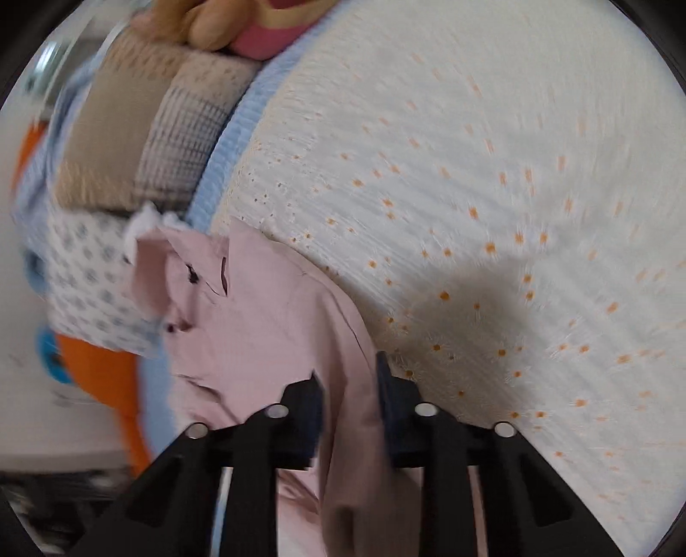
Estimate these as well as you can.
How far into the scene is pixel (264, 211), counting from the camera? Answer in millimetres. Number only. 305
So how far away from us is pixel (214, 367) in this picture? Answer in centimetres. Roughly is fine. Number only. 31
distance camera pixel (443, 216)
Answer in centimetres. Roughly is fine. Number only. 17
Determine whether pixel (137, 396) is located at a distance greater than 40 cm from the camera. Yes
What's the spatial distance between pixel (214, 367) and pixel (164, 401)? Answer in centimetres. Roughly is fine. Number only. 50
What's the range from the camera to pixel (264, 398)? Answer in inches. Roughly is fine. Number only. 10
